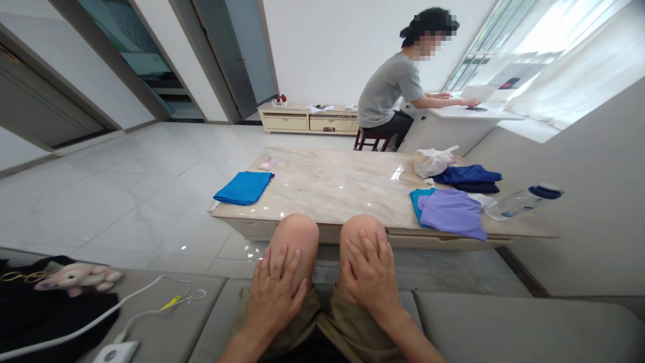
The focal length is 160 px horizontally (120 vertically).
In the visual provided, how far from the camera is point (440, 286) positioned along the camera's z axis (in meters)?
0.796

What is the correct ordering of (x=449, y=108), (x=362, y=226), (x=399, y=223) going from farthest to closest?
1. (x=449, y=108)
2. (x=399, y=223)
3. (x=362, y=226)

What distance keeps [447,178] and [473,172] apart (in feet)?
0.457

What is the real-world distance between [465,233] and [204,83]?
3197mm

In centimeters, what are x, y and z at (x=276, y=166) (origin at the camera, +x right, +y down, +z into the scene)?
(-25.2, -11.8, 90.8)

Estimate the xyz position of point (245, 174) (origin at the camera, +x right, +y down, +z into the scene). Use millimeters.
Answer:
(-387, -55, 821)

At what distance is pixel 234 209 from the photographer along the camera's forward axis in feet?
2.142

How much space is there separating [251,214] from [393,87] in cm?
133.3

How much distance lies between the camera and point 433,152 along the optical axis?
2.627ft

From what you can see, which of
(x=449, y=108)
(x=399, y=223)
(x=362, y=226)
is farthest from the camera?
(x=449, y=108)

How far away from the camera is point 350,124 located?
6.859ft

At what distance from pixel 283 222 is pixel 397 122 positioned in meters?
1.430

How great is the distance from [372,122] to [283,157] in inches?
32.26

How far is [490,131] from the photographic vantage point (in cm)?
103.9

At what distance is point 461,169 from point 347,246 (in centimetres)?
85.6

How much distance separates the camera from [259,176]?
31.76 inches

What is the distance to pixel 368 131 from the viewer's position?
1359 mm

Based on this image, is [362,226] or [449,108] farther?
[449,108]

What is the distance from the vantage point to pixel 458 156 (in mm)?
1146

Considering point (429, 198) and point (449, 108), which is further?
point (449, 108)

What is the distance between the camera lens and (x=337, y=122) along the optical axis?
2053mm

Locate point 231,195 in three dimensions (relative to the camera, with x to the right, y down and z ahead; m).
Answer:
(-0.381, 0.077, 0.681)
